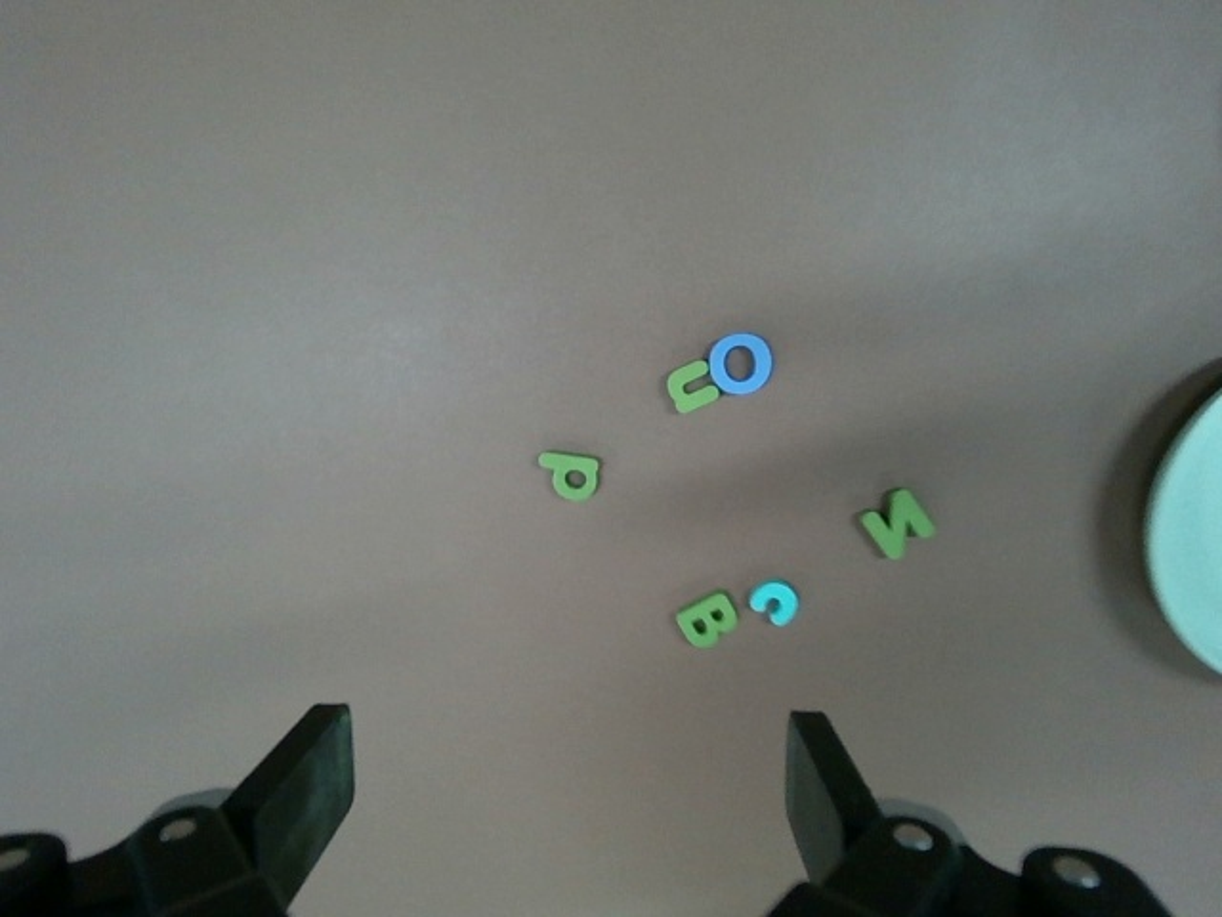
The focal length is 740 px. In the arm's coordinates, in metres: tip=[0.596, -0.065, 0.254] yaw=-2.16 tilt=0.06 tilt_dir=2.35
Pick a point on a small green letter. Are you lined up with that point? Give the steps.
Small green letter: pixel (707, 619)
Spot straight below the gripper: (604, 511)
Gap right in the image ≈ 0.057 m
Gap up in the image ≈ -0.063 m
Image right, in the arm's axes = (cos(yaw), sin(yaw)) = (cos(-2.16), sin(-2.16)) = (-0.556, -0.831)
Image up, in the arm's axes = (-sin(yaw), cos(yaw)) = (0.831, -0.556)
Move = gap right × image right + gap up × image up = 0.057 × (-0.556, -0.831) + (-0.063) × (0.831, -0.556) = (-0.084, -0.012) m
Target = tip + move = (0.596, -0.065) + (-0.084, -0.012) = (0.512, -0.077) m
Length of the move = √((-0.084)² + (-0.012)²) = 0.085 m
Lined up (within 0.02 m)? 0.085 ≥ 0.02, so no
